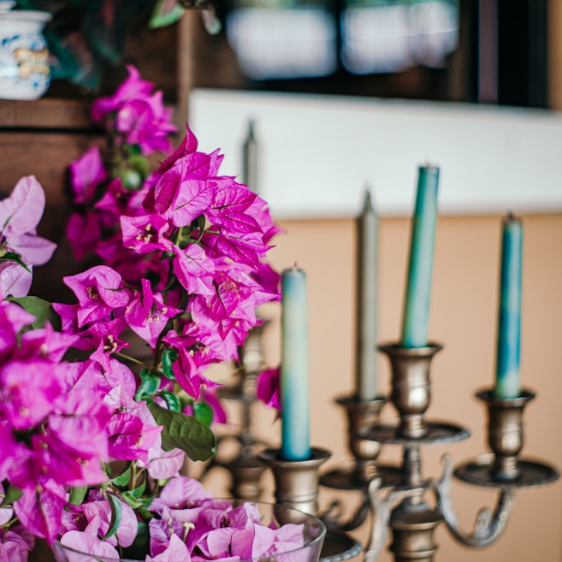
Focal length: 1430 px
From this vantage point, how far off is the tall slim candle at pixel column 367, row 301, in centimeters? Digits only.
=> 113.9
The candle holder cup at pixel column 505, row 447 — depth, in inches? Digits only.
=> 43.0
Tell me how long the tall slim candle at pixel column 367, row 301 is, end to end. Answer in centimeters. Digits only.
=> 16.6
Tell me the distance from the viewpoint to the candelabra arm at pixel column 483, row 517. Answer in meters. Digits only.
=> 1.135
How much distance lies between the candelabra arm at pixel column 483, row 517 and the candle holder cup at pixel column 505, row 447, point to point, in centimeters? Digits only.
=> 7.4
